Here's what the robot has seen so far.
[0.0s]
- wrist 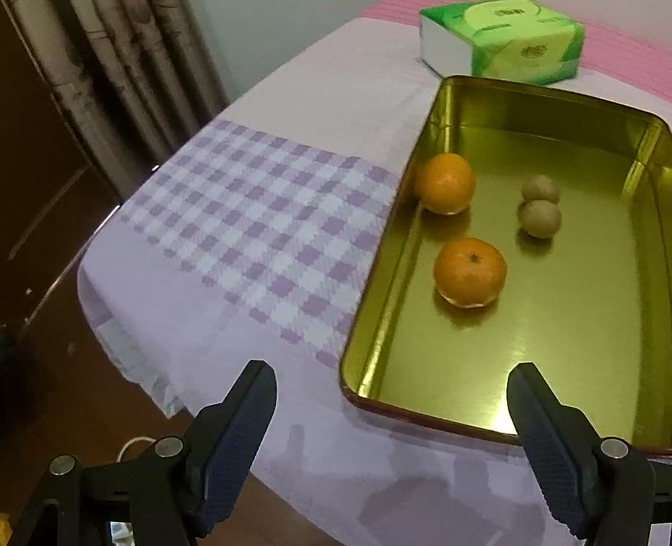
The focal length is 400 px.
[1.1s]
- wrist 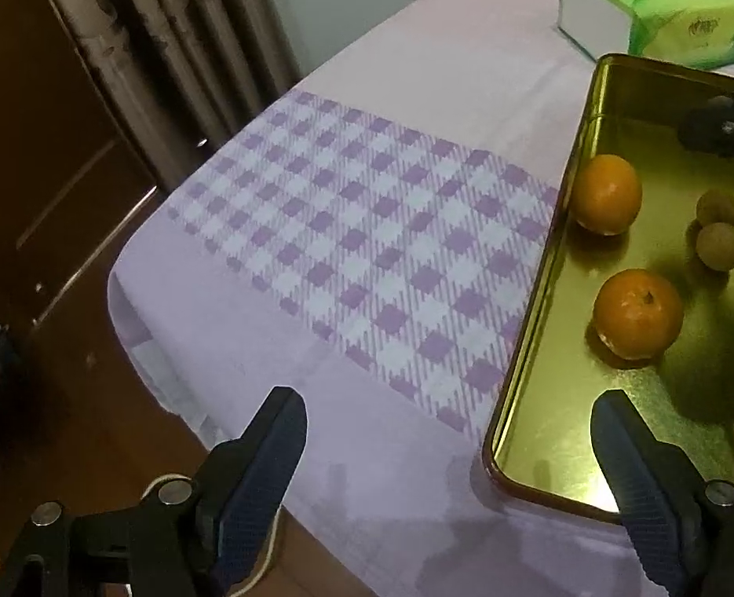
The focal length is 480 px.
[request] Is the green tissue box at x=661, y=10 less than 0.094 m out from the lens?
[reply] No
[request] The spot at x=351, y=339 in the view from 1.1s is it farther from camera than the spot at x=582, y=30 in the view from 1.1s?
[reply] No
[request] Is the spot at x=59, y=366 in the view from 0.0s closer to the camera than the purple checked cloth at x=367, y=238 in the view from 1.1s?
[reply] No
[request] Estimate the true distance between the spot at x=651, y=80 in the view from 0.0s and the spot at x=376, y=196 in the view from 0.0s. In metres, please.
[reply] 0.352 m
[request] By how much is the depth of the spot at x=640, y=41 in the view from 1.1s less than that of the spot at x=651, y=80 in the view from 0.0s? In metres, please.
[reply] 0.059 m
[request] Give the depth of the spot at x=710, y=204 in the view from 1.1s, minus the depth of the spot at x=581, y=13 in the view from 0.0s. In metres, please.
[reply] -0.184 m
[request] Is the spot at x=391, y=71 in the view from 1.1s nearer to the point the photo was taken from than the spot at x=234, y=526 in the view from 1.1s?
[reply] No
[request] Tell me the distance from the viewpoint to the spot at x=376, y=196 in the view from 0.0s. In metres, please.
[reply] 0.270 m
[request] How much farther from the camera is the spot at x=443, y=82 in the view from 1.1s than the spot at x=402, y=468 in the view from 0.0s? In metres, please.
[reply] 0.136 m
